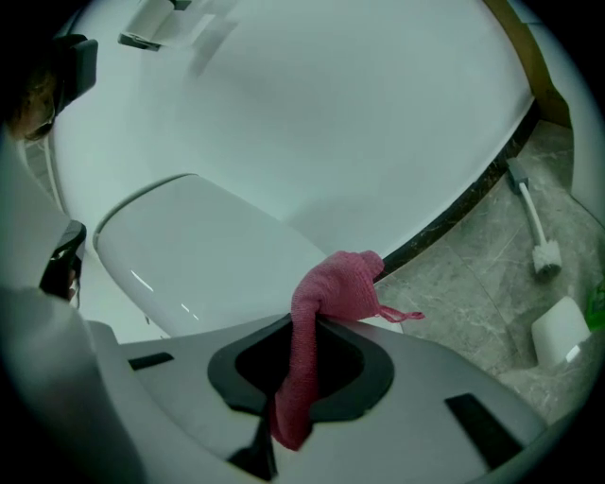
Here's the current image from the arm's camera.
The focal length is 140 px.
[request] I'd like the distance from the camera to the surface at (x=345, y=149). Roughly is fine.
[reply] approximately 27 centimeters
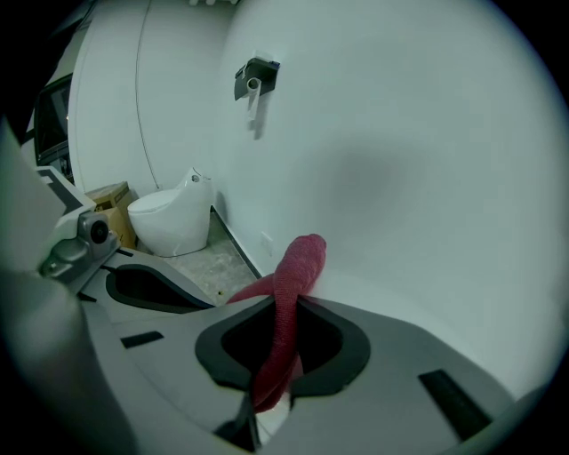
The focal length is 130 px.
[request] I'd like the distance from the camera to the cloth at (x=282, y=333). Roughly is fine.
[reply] approximately 8 centimeters
